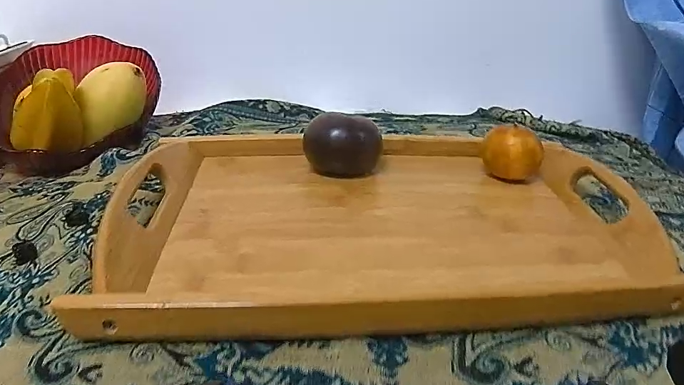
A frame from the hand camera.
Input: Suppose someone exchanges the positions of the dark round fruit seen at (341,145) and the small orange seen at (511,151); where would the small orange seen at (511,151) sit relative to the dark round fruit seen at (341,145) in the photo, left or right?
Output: left
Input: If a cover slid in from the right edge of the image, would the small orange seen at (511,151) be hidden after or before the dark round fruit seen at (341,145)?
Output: before
